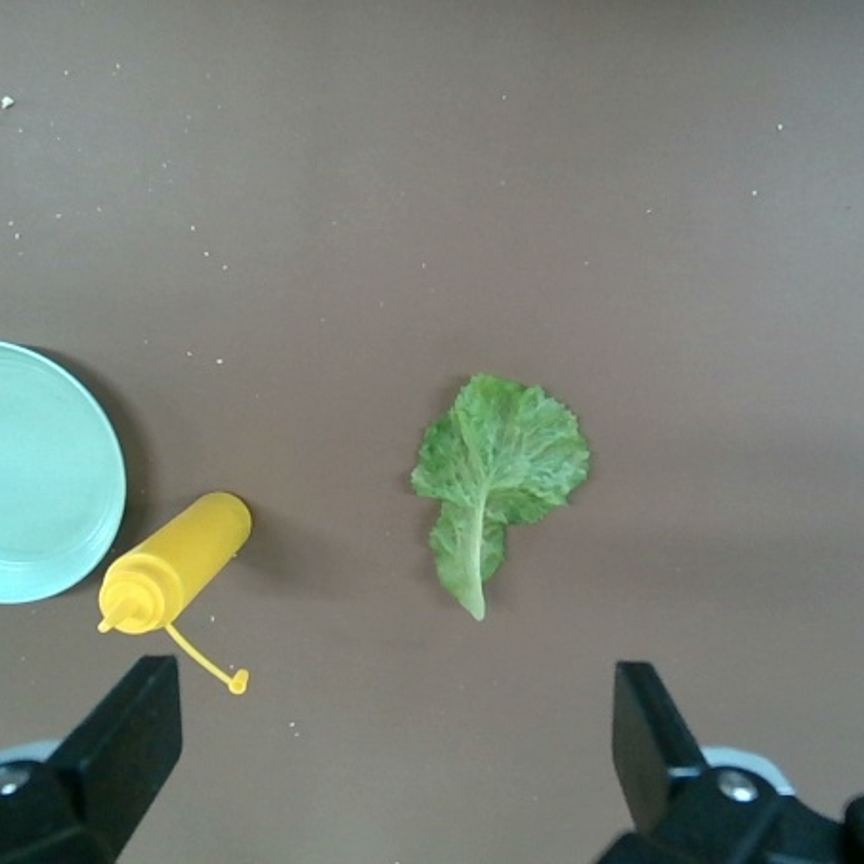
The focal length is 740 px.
answer left or right: which way must the yellow squeeze bottle move to be horizontally centred in the image?
=> right
To get to the yellow squeeze bottle, must the leaf move right or left in the picture?
=> left
